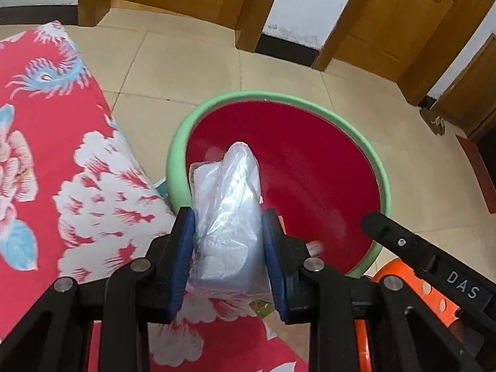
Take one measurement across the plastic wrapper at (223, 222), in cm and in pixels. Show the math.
Actual span ~ 2.8 cm
Opposite edges: (196, 225), (261, 219)
Apparent span = sqrt((261 - 196)**2 + (225 - 219)**2) = 65 px
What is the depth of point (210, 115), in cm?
28.4
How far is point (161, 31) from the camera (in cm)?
128.4
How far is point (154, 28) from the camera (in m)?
1.285
